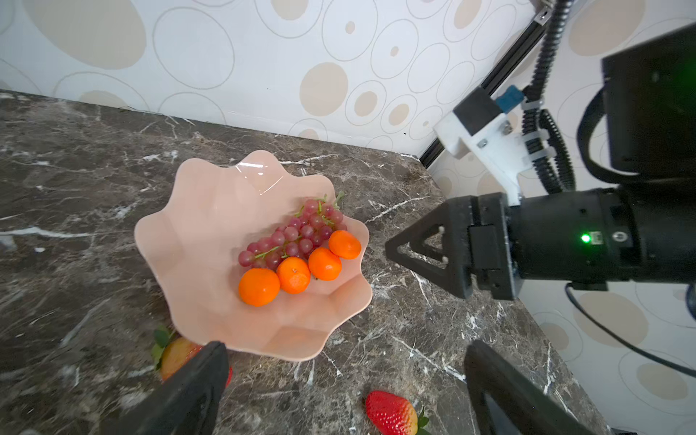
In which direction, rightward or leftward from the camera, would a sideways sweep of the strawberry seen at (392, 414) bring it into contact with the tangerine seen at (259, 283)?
Leftward.
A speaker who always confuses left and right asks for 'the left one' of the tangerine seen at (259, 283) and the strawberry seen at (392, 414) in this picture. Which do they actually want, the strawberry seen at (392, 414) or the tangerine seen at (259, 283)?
The strawberry.
